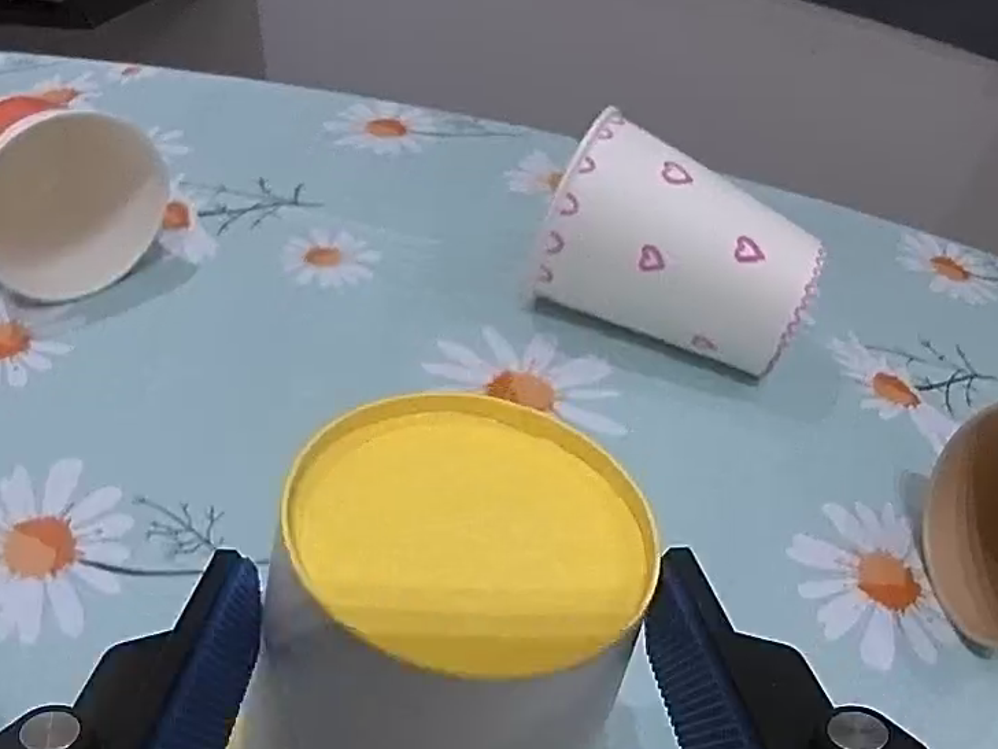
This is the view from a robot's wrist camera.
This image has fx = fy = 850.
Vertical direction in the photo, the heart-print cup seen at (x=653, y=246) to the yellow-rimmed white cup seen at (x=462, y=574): down.
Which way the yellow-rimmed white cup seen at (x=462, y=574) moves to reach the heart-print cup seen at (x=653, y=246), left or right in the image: right.
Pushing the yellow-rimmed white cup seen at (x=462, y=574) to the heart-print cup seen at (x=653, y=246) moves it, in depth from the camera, farther
